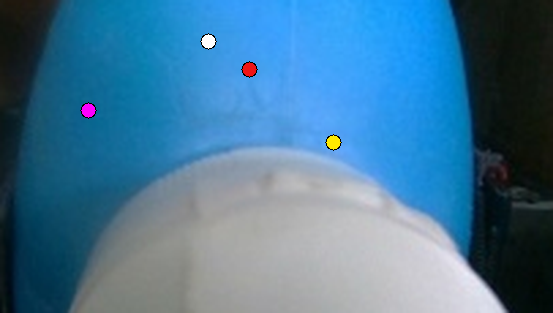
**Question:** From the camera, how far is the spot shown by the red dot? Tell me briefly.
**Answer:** It's roughly 2.7 inches from the lens.

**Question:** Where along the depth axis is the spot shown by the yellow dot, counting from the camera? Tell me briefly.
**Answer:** Close to 2.8 inches.

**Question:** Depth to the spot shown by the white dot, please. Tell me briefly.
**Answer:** 2.6 inches from the camera.

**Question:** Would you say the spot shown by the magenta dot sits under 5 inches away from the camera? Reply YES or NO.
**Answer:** YES

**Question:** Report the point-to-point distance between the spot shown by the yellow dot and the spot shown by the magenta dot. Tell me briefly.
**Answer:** It comes to 1.1 inches.

